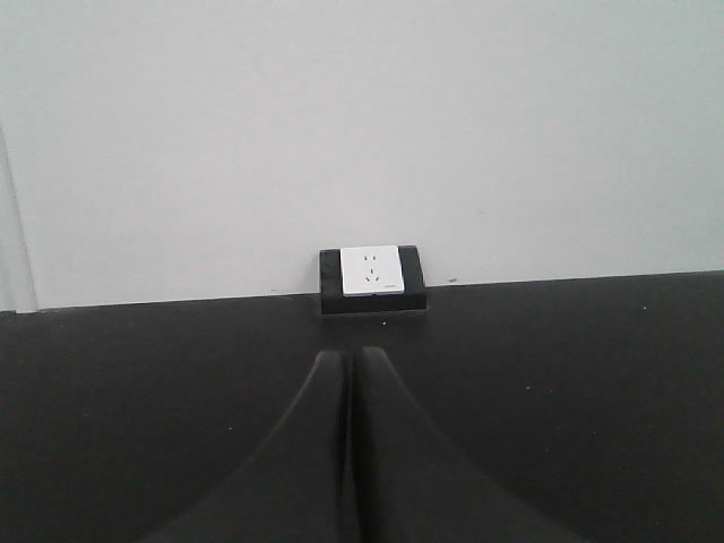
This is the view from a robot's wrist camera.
1. how far past pixel x=156, y=523 is pixel x=649, y=170, depth-wise
(Unit: cm) Format: JSON
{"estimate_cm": 43.7}
2. depth check: pixel x=230, y=95 vs pixel x=517, y=390, which is farther
Format: JSON
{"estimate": "pixel x=230, y=95"}
3. Quick one: depth of pixel x=635, y=102 (cm)? Format: JSON
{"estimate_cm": 79.7}
4. Give the depth of pixel x=220, y=295 relative to the camera. (Unit: cm) Format: JSON
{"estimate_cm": 84.3}
